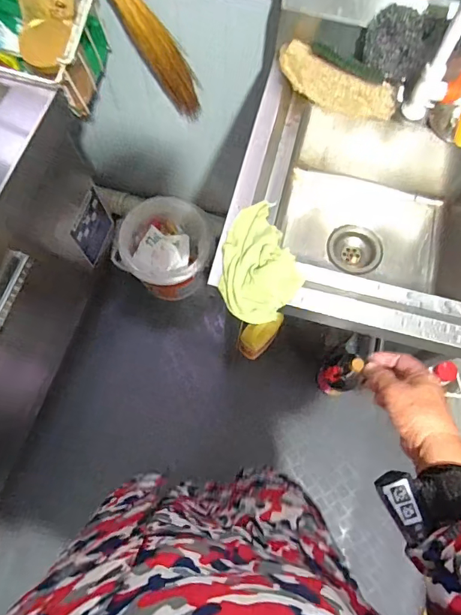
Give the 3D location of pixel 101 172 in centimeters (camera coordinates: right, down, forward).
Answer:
(-42.2, -43.8, 139.8)

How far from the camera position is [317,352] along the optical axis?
1.24 m

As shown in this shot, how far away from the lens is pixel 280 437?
128.3cm

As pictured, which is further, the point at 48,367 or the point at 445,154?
the point at 48,367

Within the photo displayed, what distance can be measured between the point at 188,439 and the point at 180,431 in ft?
0.12

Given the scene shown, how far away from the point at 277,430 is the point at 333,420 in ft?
0.55

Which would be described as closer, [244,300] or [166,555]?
[166,555]

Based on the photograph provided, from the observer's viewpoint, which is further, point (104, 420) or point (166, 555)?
point (104, 420)

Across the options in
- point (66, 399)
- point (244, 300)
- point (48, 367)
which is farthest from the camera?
point (66, 399)

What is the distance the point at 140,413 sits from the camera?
132.9 centimetres

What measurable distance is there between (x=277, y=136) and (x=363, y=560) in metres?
1.12

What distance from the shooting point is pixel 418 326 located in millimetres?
623

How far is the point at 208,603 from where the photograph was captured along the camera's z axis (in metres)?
0.23

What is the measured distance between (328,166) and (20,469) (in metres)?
1.13

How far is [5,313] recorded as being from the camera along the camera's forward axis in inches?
31.11

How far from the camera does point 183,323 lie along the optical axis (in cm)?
135.9

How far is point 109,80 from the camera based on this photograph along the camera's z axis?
3.496ft

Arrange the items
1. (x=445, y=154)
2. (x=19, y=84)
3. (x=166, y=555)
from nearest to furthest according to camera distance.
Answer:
(x=166, y=555)
(x=19, y=84)
(x=445, y=154)

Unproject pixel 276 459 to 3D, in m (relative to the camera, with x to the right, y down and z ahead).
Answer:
(0.135, 0.452, 1.278)

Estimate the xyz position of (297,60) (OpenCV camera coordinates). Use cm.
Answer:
(11.1, -40.8, 71.0)

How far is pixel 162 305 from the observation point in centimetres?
134.6

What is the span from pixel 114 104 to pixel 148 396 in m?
0.84

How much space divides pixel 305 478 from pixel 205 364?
44.6 cm
